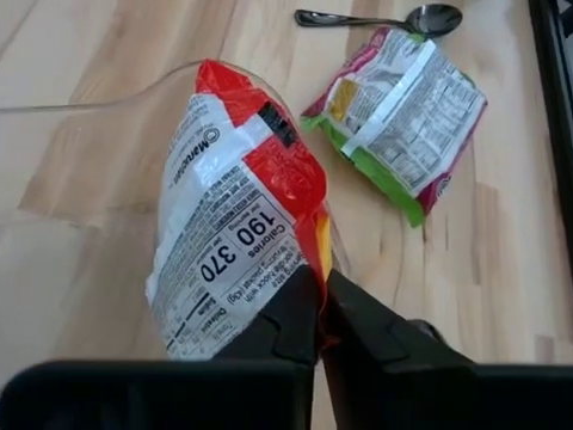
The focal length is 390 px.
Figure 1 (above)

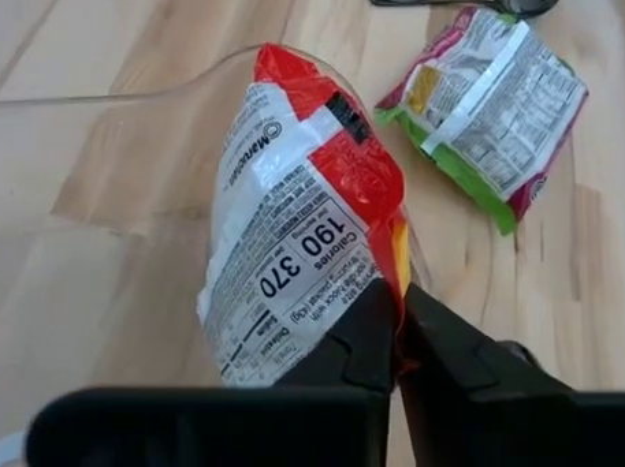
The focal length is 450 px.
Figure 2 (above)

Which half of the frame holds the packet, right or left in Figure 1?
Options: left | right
right
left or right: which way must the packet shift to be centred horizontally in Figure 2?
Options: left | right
left
